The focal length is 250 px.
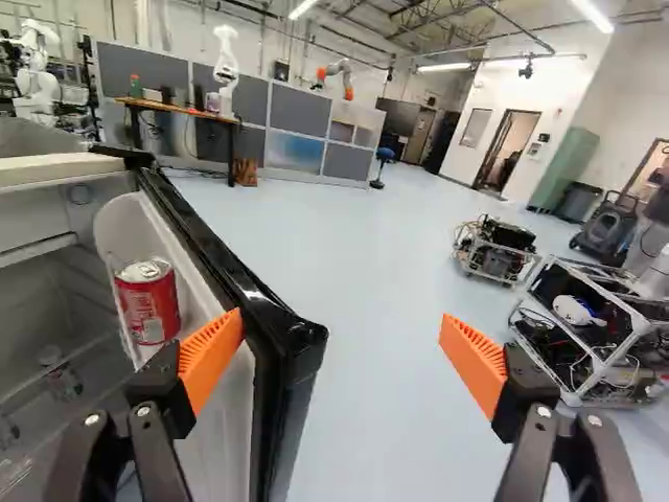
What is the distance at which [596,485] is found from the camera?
0.079 meters

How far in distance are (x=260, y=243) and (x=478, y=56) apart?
8.566 m

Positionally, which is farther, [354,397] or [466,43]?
[466,43]

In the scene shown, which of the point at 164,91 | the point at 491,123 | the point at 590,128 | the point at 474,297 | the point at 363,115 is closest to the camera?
the point at 474,297

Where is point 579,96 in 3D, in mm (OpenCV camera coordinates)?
(4843, -3382, 4981)

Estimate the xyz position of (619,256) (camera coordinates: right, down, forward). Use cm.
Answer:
(377.9, -5.5, 334.4)

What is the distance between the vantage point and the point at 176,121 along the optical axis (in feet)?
9.236

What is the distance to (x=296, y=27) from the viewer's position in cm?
665.5

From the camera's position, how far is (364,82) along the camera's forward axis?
311.26 inches

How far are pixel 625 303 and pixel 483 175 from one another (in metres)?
7.106

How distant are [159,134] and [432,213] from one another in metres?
3.657

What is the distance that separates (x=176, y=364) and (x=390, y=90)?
32.771 ft

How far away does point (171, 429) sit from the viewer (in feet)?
0.345

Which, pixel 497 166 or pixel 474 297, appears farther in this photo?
pixel 497 166

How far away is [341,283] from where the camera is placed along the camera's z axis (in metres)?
1.650

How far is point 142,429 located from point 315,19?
931.8 cm

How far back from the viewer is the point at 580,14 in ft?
15.288

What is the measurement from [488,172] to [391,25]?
199.83 inches

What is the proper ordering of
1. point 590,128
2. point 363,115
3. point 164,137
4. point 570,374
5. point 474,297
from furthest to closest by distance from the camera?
point 590,128 → point 363,115 → point 164,137 → point 474,297 → point 570,374

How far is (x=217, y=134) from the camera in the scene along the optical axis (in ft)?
9.815

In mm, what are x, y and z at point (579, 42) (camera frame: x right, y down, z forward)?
(4808, -4471, 4848)

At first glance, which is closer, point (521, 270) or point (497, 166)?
point (521, 270)

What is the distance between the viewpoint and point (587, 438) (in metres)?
0.092
